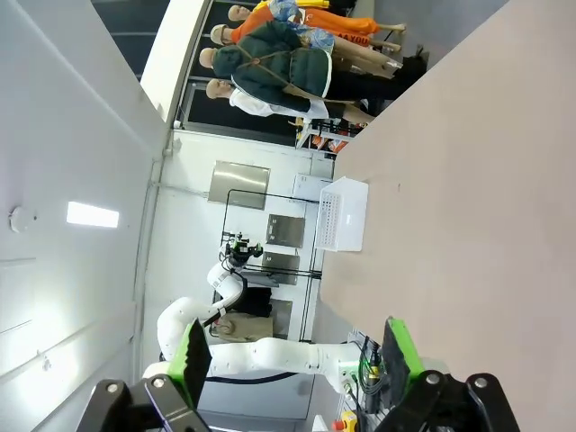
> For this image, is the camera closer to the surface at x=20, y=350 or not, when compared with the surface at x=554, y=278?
nope
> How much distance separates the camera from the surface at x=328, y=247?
110 cm
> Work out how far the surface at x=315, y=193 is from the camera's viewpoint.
423 cm
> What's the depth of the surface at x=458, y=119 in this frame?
49 cm
